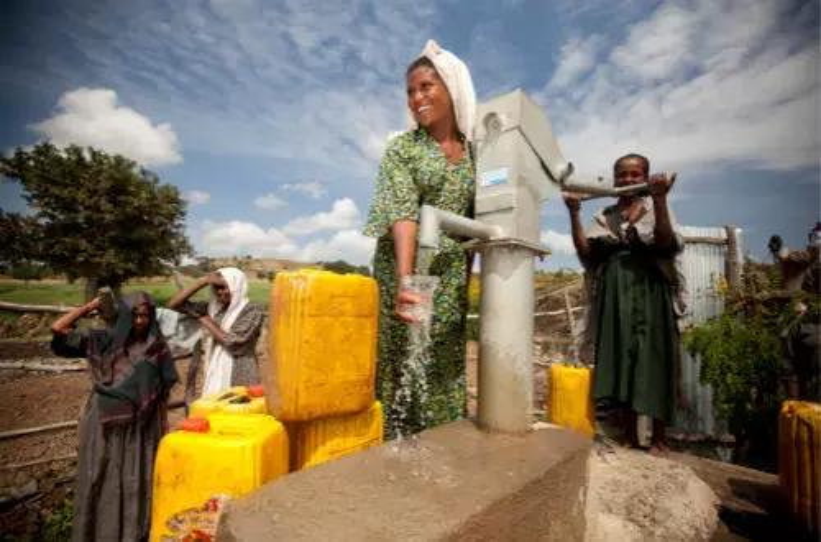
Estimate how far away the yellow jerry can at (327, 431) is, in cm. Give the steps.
Endpoints: (289, 447), (383, 424)
True span ≈ 35.5 cm
Span in the image = sqrt((383 - 289)^2 + (447 - 424)^2) = 97 px
Focal length ≈ 400 px
Distance = focal length * true span / span in the image = 400 * 35.5 / 97 = 146.4 cm
